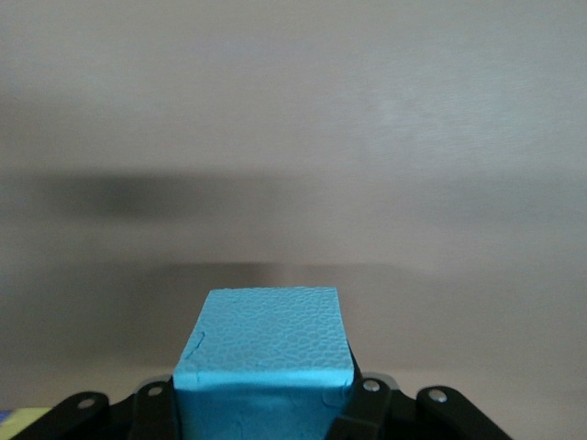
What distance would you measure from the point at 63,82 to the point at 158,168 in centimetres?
7.6

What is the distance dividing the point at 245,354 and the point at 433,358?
177mm

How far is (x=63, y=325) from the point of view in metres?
0.243

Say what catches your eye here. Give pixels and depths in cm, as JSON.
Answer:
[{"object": "light blue block", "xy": [264, 352], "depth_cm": 11.9}]

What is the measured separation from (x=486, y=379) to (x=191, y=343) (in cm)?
22.2

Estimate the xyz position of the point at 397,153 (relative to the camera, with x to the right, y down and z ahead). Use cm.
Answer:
(6.4, -4.2, 22.1)

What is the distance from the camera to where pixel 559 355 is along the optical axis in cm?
24.3

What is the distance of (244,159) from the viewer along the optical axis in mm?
223

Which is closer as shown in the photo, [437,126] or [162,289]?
[437,126]

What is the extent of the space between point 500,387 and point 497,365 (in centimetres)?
1.8

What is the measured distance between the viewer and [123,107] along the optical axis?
0.219 metres

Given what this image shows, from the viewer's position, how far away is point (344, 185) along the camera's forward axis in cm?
22.5

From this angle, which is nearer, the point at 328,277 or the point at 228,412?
the point at 228,412

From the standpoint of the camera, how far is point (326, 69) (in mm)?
213

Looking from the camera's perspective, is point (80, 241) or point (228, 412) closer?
point (228, 412)

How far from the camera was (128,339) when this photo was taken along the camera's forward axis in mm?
245

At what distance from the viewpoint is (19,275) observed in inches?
9.34

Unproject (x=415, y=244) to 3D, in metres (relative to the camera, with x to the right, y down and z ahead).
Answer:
(0.078, 0.015, 0.231)
